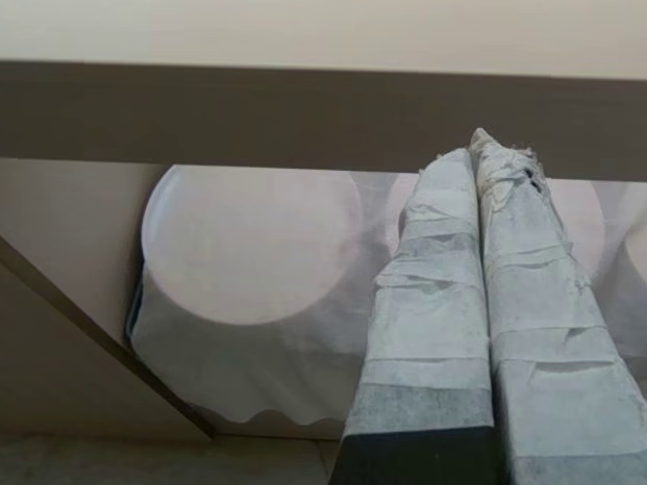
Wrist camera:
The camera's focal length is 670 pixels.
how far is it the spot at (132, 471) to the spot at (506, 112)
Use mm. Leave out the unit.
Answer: 1023
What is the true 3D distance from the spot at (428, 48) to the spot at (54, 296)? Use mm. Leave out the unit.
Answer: 457
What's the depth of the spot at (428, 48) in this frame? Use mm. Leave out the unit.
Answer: 302
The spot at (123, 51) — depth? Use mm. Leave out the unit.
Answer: 323
